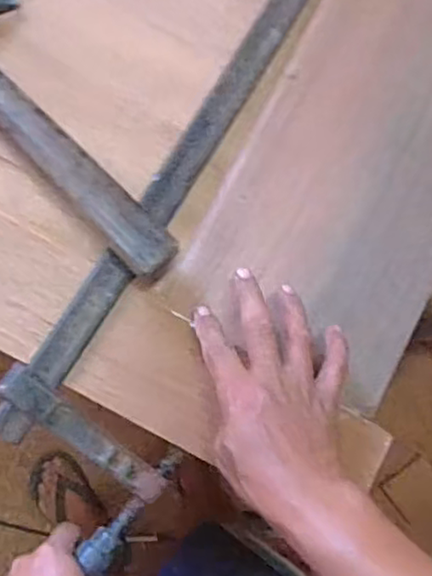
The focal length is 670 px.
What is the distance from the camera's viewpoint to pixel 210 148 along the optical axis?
1.897ft

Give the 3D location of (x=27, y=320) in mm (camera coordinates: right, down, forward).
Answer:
(-151, 26, 521)

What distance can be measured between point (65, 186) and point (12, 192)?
0.062 metres

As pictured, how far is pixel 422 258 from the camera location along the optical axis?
0.610 meters

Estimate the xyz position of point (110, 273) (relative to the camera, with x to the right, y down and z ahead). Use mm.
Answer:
(-85, -11, 526)

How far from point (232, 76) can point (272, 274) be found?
0.170 m

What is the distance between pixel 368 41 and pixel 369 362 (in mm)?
293

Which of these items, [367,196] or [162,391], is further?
[367,196]

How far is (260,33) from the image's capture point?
597 millimetres

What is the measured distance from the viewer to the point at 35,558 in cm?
50.5

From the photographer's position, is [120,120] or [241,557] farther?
[241,557]

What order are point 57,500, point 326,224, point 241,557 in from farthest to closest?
1. point 57,500
2. point 241,557
3. point 326,224

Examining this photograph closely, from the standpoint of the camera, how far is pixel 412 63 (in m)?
0.648

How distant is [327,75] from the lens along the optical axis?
626 mm

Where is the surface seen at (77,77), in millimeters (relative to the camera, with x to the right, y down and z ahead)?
(-117, -176, 564)

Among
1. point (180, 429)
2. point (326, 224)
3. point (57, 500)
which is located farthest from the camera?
point (57, 500)

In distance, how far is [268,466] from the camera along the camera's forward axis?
18.03 inches

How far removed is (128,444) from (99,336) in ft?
0.304

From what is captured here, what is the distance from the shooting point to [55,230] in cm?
54.0

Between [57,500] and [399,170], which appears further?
[57,500]

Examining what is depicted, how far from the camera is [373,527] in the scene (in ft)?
1.418

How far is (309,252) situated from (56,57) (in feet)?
0.883

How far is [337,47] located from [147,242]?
10.63 inches
